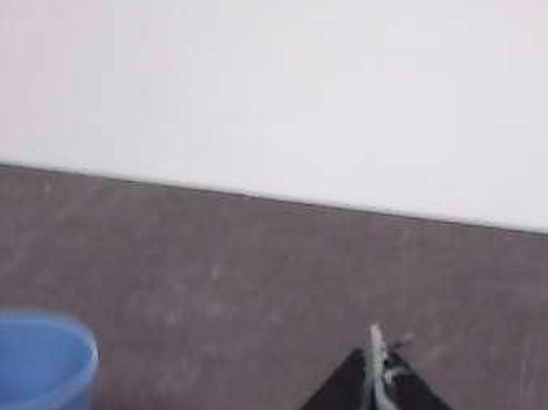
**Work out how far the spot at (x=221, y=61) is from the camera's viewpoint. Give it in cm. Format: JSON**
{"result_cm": 76.8}

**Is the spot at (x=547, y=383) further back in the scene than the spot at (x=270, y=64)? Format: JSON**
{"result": false}

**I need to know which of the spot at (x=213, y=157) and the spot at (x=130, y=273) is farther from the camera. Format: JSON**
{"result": "spot at (x=213, y=157)"}

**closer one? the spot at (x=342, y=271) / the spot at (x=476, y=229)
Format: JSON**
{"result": "spot at (x=342, y=271)"}

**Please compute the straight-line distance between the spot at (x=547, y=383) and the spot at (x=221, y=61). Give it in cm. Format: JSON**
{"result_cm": 44.7}

